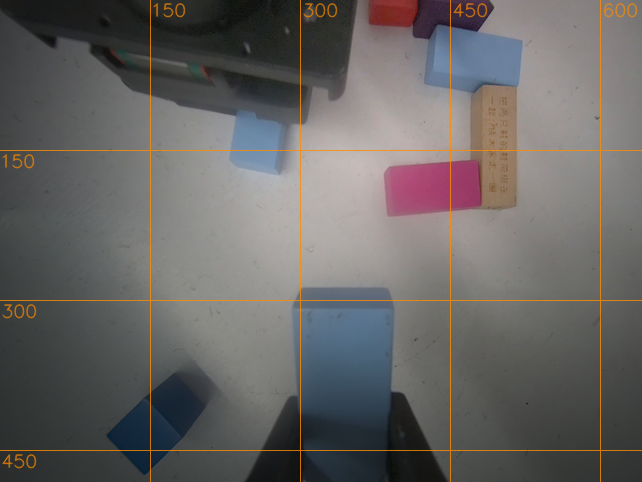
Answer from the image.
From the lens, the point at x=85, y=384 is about 6 inches away.
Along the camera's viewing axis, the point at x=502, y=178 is 7 inches out.
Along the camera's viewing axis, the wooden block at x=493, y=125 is 7 inches out.
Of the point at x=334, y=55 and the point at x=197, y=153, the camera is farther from the point at x=197, y=153.
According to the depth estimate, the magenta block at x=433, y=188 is 7 inches from the camera.
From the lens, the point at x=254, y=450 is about 7 inches away.
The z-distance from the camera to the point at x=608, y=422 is 8 inches.
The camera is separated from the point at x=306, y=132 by 7 inches.
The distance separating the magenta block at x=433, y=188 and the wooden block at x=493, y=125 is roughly 2 inches.
